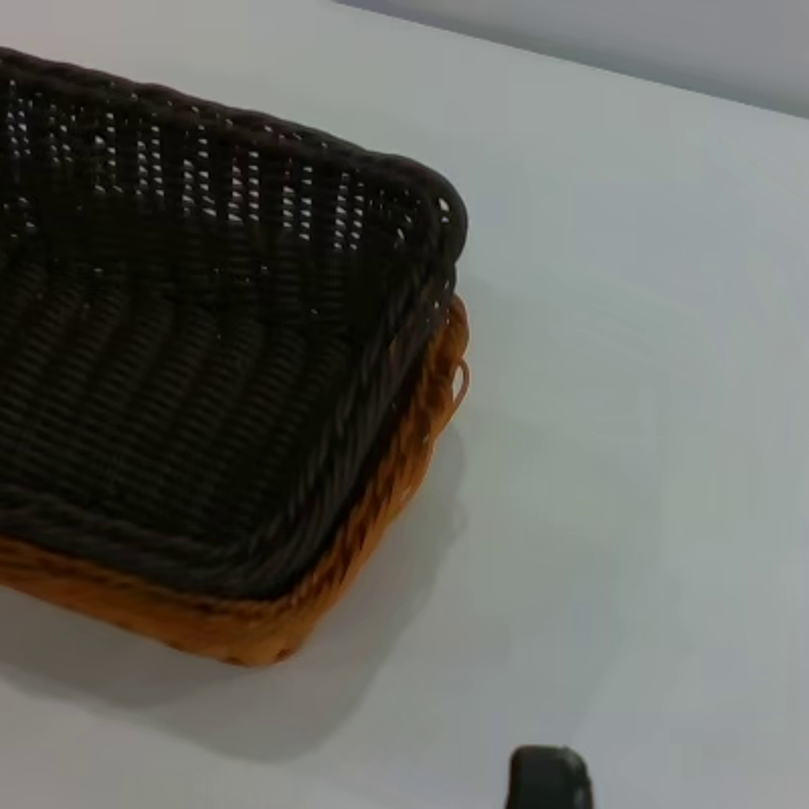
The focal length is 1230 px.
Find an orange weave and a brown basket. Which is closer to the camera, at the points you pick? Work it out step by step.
Orange weave: pixel (237, 632), depth ~ 44.2 cm
Brown basket: pixel (130, 338), depth ~ 58.9 cm
Comparison: 44.2 < 58.9
Closer: orange weave
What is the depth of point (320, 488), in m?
0.430
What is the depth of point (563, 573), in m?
0.545
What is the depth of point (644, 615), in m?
0.534
